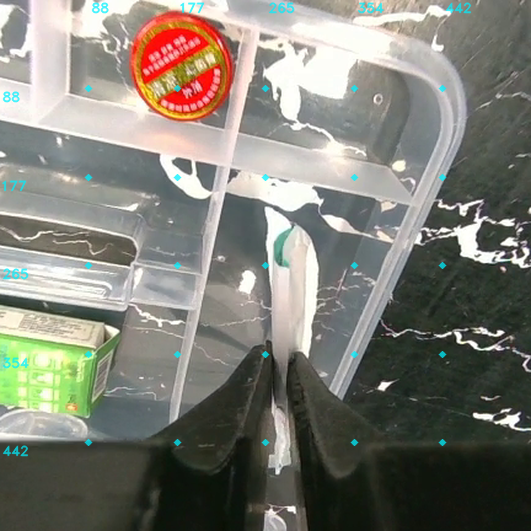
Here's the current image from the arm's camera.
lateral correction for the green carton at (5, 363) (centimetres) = left: 8.7
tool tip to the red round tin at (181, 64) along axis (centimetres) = 4.0
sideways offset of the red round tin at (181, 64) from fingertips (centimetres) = left: 2.4
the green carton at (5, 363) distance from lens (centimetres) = 15.1
